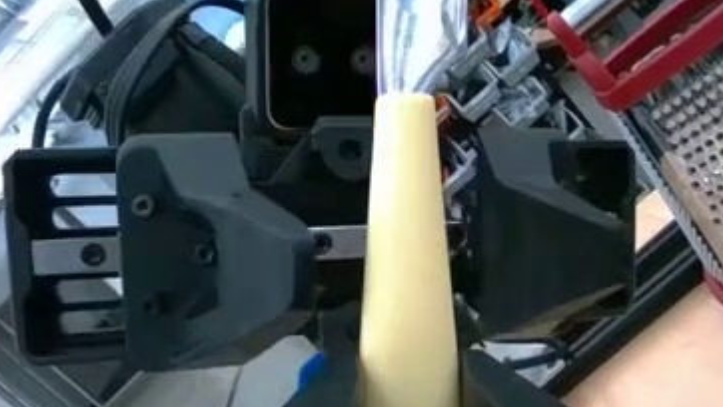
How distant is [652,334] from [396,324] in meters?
0.498

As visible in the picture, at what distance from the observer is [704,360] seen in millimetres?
463

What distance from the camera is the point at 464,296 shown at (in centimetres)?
19.4

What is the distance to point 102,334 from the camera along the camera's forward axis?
179mm

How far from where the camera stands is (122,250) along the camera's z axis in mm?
157

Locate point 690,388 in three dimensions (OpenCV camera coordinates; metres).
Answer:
(0.233, 0.131, 0.451)

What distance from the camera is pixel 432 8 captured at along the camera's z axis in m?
0.107

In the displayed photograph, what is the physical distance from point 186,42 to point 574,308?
0.634 ft

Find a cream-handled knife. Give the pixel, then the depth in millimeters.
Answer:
(404, 284), 101 millimeters

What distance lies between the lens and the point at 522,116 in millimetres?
2177

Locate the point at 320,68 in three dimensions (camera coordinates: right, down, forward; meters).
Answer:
(-0.013, -0.042, 0.208)

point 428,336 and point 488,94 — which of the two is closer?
point 428,336

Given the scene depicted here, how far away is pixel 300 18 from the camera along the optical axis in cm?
20.1

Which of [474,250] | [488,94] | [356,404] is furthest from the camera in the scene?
[488,94]

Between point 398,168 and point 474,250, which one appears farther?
point 474,250

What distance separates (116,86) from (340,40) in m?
0.099

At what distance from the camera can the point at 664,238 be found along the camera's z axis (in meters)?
0.589

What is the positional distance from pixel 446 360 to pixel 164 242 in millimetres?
91
